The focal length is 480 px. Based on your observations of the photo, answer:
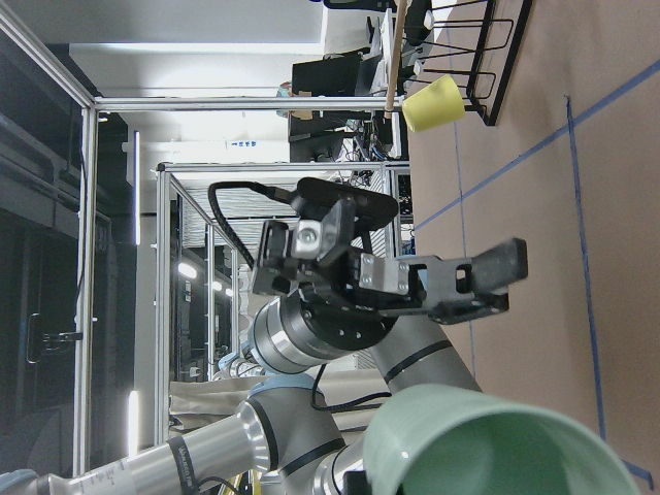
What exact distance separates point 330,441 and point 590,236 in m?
0.40

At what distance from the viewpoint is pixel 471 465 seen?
253 mm

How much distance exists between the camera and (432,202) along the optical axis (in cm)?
120.1

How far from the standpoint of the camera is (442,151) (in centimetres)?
110.3

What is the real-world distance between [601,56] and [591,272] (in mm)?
248

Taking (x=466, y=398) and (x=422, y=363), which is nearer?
(x=466, y=398)

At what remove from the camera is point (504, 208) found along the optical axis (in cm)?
79.5

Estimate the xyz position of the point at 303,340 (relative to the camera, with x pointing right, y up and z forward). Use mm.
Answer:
(-22, -77, 389)

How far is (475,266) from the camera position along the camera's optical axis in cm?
27.2

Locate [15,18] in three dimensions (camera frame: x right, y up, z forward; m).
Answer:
(-0.673, 0.487, 1.011)

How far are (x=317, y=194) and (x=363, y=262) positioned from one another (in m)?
0.06

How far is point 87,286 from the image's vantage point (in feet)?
4.14

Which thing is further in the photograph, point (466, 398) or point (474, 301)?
point (474, 301)

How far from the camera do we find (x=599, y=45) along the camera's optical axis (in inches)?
21.13

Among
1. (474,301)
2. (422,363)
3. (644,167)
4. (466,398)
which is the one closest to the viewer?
(466,398)

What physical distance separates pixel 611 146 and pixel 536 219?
7.15 inches

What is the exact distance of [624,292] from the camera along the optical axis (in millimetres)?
513

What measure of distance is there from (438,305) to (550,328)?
0.45 meters

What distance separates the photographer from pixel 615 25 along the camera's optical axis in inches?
20.09

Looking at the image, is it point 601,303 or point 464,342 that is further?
point 464,342

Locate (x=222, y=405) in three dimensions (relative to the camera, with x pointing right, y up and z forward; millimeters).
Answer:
(-401, -588, 1752)

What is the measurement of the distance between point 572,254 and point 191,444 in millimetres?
530

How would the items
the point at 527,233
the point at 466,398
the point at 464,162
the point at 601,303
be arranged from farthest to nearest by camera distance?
the point at 464,162, the point at 527,233, the point at 601,303, the point at 466,398
